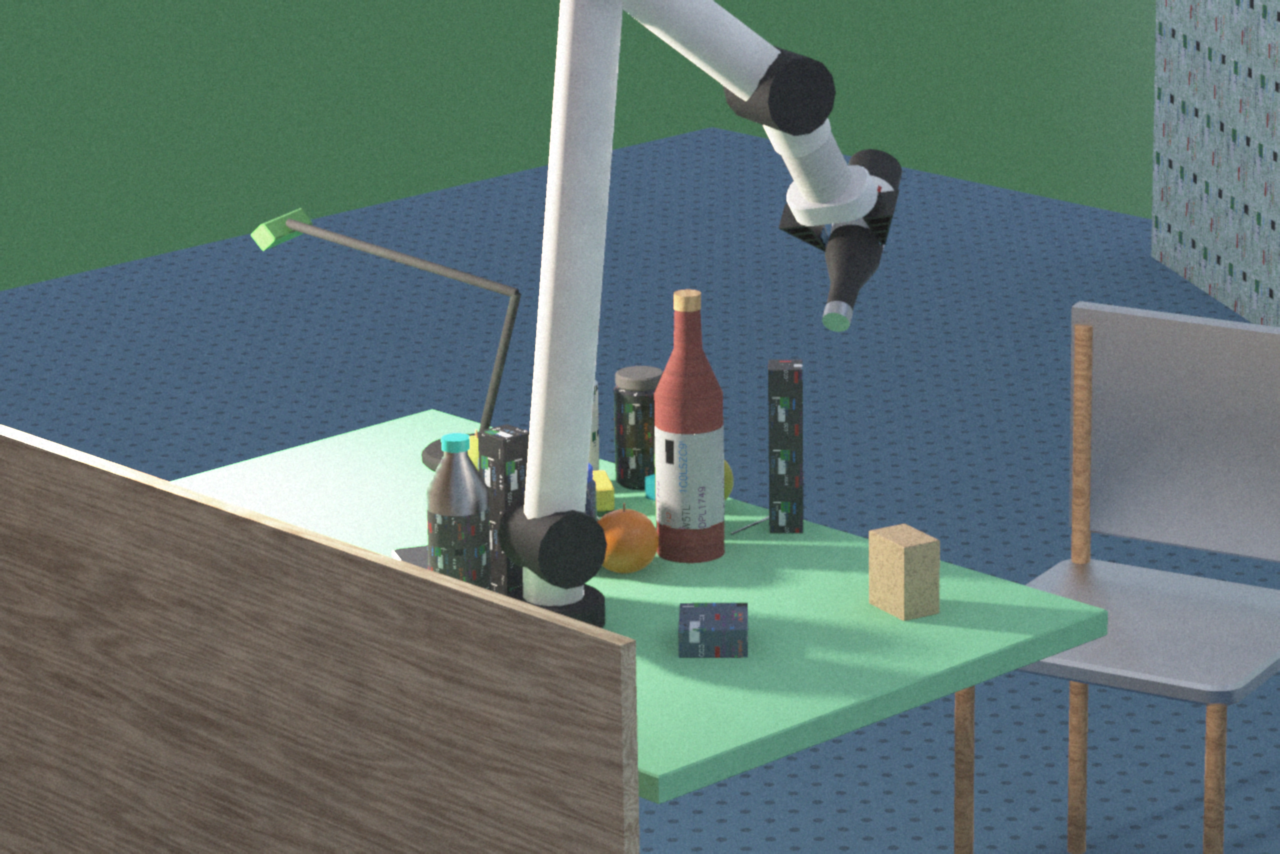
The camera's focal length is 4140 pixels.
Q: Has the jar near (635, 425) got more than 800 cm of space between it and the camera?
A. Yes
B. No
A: B
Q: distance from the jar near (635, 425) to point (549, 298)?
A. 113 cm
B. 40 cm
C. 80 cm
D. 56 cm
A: D
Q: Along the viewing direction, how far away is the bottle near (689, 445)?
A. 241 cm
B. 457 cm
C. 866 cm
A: B
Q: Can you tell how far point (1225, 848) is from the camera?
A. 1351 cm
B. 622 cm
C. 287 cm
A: B
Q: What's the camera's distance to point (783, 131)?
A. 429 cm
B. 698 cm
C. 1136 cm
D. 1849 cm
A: A
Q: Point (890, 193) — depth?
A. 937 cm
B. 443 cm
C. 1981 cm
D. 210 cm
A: B
